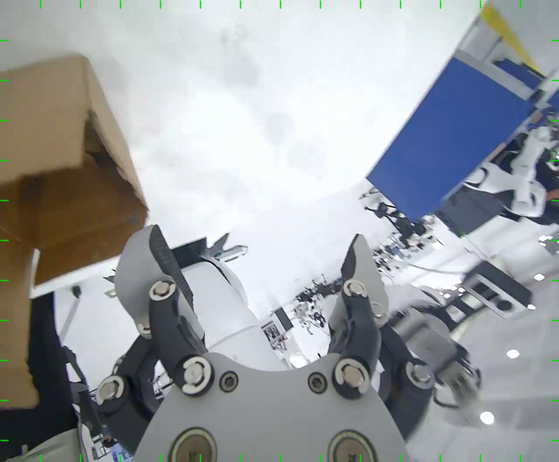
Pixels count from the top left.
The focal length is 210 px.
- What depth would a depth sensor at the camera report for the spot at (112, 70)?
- about 0.143 m
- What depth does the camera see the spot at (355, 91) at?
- about 0.288 m
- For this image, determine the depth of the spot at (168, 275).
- about 0.088 m
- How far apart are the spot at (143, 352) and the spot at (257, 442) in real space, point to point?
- about 0.056 m
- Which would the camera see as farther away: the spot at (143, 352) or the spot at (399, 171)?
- the spot at (399, 171)
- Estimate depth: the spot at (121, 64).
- about 0.143 m
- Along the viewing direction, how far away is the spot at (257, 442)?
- about 0.047 m
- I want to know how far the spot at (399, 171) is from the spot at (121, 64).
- about 1.123 m
